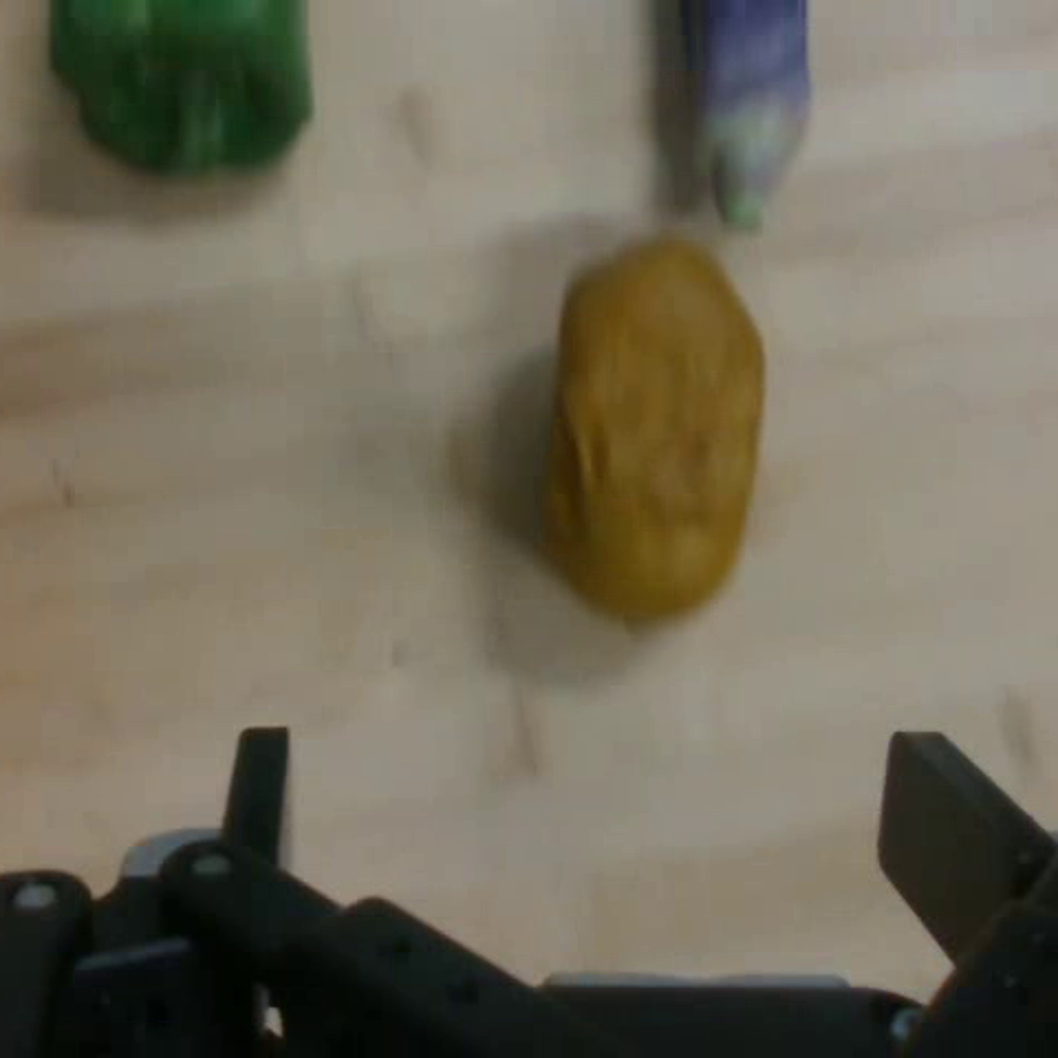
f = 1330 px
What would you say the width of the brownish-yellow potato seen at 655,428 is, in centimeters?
Maybe 4.7 cm.
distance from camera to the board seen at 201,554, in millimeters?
Maybe 356 mm.
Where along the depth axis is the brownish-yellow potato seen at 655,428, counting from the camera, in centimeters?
Close to 30.7 cm.
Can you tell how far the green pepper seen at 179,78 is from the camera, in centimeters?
About 34.0 cm.
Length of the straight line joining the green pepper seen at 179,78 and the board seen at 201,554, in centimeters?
Close to 12.3 cm.
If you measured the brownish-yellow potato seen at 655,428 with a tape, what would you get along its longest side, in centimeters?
Roughly 9.4 cm.
